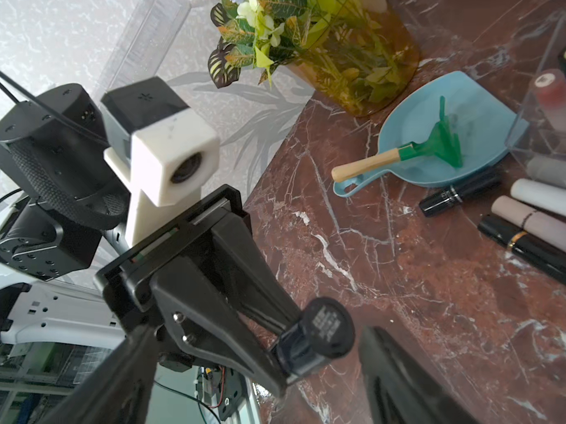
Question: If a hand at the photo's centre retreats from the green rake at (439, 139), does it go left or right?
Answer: Left.

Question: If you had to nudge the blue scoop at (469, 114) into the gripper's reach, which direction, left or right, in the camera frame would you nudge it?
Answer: Left.

